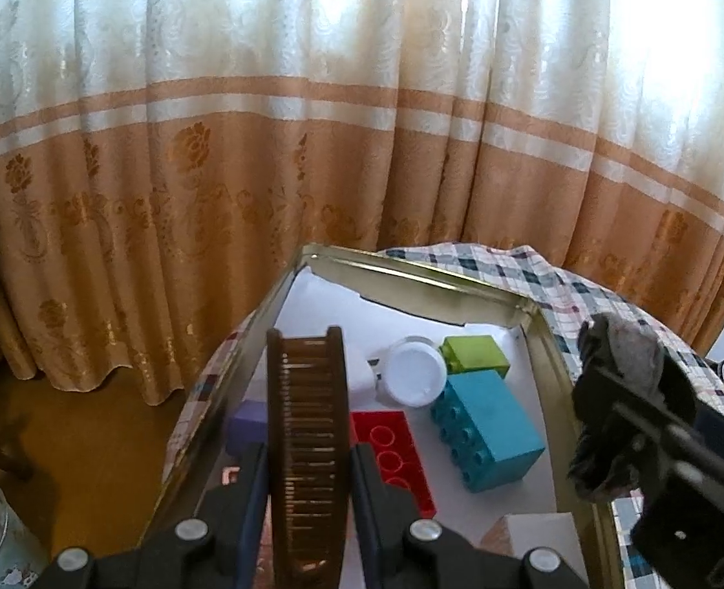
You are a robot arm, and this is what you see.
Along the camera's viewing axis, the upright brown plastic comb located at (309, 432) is 10.3 cm out.
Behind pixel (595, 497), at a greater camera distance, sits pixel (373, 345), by 17.3 cm.
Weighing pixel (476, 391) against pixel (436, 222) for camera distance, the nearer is pixel (476, 391).
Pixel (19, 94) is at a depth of 46.4 cm.
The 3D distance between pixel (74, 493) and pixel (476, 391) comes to 90.1 cm.
